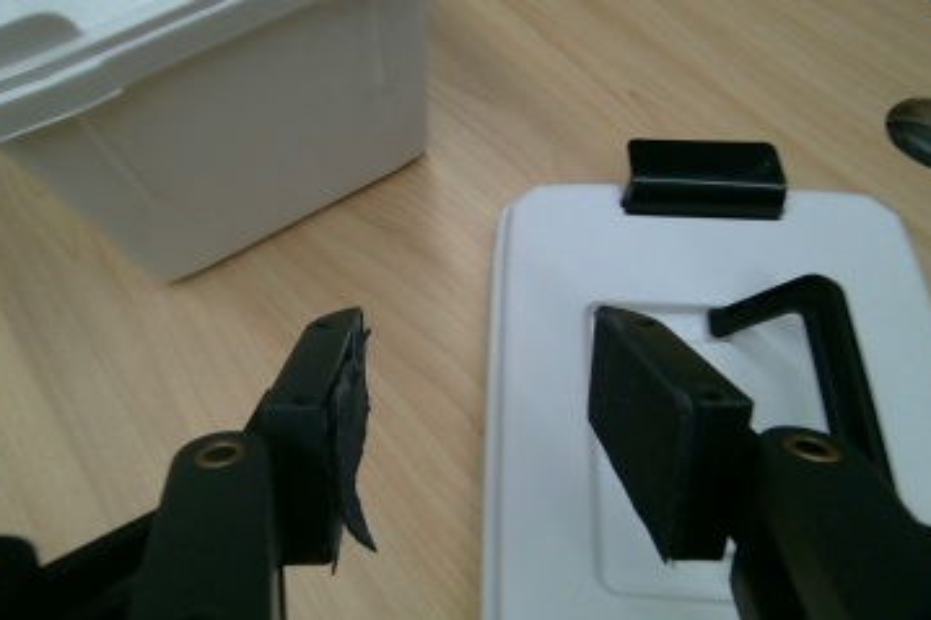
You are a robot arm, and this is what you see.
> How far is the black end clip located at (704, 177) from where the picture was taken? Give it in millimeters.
241 mm
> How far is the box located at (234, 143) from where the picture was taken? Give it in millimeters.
220 mm
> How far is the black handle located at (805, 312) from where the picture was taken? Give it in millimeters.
194 mm
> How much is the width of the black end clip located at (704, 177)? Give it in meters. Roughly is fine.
0.04 m
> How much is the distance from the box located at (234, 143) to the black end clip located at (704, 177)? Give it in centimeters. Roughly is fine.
20 cm
